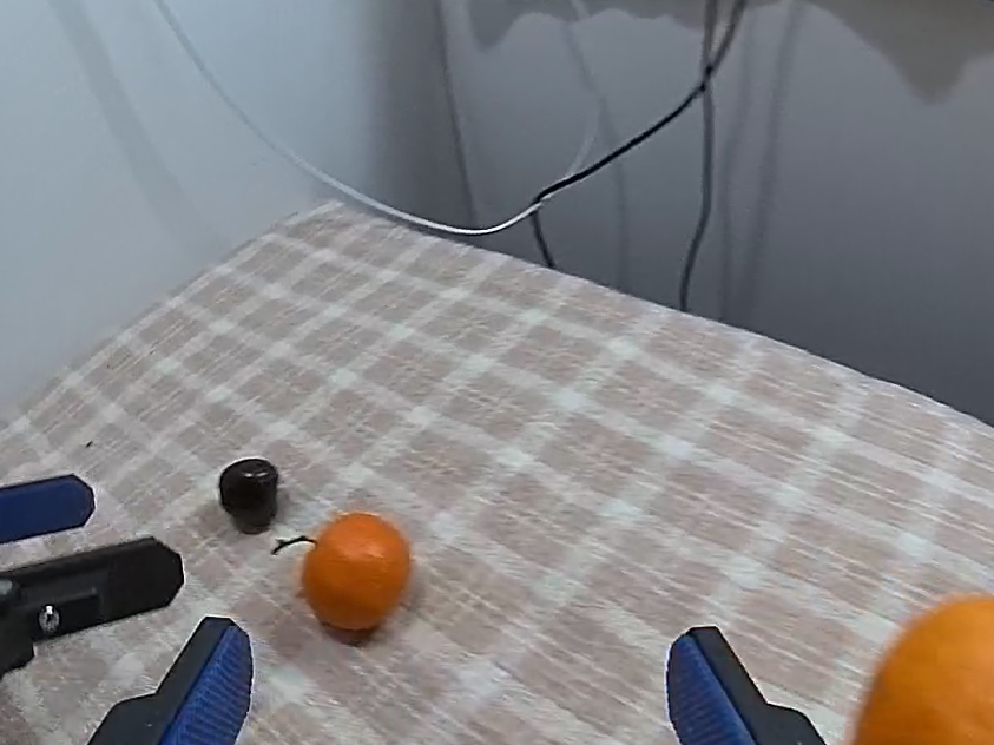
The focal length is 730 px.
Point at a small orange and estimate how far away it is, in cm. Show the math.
Position in the image: (359, 567)
Edge pixels: (330, 624), (382, 519)
Apparent size = sqrt((382 - 330)**2 + (624 - 519)**2) = 117 px
Actual size ~ 3.7 cm
Depth = focal length * actual size / apparent size = 730 * 3.7 / 117 = 23.1 cm
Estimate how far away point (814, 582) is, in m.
0.216
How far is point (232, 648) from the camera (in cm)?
10.6
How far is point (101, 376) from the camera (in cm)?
37.0
